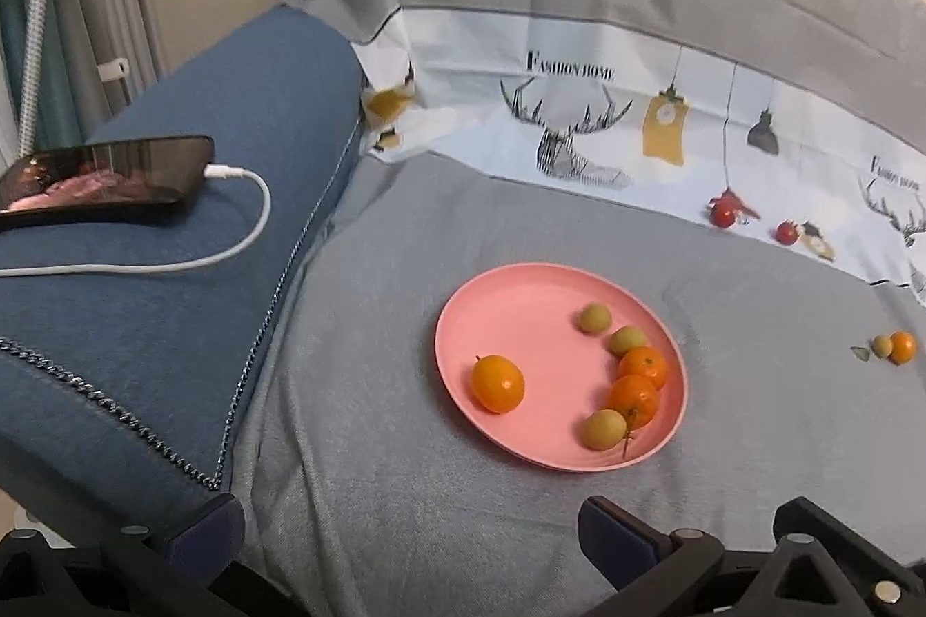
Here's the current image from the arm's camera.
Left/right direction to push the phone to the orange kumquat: right.
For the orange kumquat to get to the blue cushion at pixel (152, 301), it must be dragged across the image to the left.
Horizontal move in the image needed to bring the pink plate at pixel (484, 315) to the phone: left.
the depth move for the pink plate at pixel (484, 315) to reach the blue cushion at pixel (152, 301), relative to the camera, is closer
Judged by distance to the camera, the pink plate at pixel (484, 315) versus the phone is farther.
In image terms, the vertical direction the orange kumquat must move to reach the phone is up.
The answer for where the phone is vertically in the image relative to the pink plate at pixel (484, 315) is up.
